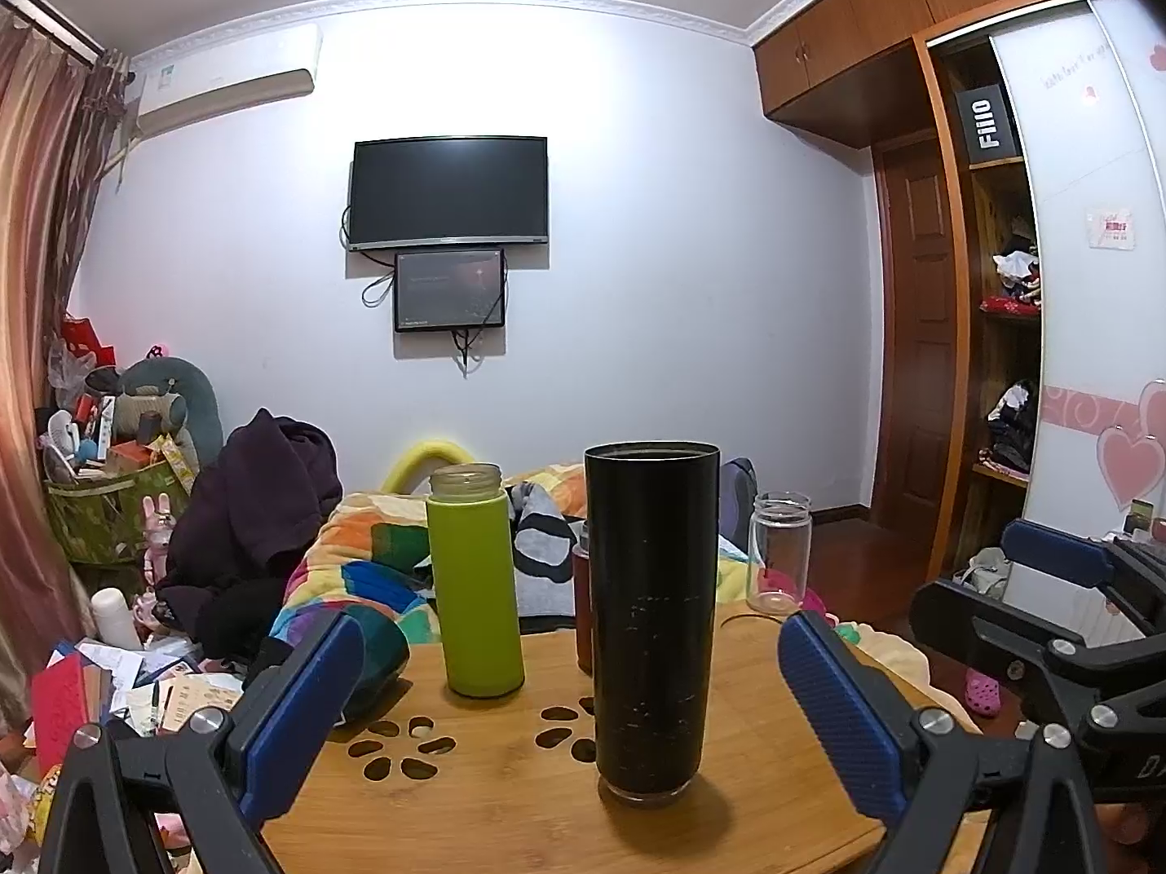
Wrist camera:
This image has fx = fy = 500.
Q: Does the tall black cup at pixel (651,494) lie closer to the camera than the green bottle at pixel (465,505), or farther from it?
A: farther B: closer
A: B: closer
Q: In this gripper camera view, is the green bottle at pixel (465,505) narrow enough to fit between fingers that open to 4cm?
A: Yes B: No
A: B: No
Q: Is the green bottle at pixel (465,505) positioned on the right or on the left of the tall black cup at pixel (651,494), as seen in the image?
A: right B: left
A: B: left
